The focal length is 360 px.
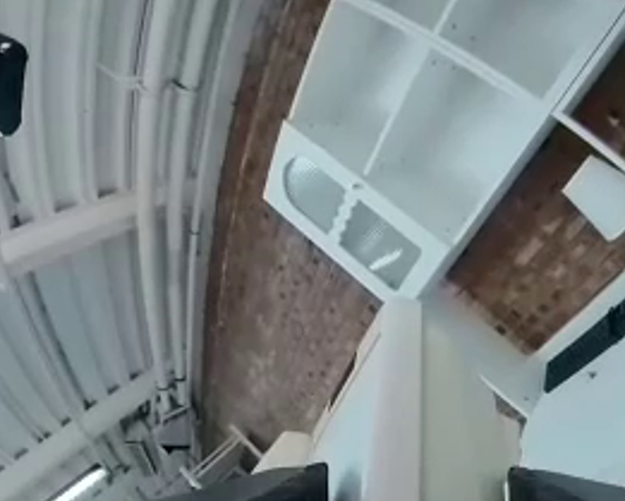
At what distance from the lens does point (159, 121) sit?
154.3cm

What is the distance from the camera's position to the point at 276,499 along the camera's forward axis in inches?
2.82

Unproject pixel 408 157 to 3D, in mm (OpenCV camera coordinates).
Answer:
(296, -307, 1144)

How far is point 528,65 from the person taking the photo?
2.783ft

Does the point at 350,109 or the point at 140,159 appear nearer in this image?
the point at 350,109

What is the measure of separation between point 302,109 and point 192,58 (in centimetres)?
65.2

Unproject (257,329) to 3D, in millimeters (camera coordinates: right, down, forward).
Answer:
(-367, 503, 2392)

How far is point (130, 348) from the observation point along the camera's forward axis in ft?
10.083

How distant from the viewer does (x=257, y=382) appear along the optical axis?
269.5 centimetres

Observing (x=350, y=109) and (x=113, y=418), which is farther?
(x=113, y=418)

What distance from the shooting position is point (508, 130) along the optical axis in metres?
0.931

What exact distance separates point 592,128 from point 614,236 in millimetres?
368

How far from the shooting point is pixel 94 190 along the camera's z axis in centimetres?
196.7

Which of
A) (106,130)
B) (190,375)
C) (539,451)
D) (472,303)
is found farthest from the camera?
(190,375)

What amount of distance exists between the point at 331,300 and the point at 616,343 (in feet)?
4.255

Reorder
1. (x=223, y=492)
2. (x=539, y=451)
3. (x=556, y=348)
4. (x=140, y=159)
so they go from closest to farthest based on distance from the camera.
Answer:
(x=223, y=492)
(x=539, y=451)
(x=556, y=348)
(x=140, y=159)

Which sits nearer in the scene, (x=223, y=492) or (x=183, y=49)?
(x=223, y=492)

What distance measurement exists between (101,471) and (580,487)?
398.1 centimetres

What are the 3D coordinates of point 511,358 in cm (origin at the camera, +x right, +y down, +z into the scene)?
(65.0, 35.7, 105.2)

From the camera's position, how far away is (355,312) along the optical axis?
1721 millimetres

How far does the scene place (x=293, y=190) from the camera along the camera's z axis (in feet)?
4.115

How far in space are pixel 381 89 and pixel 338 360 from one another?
1.375 metres

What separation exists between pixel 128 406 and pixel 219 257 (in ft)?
6.601
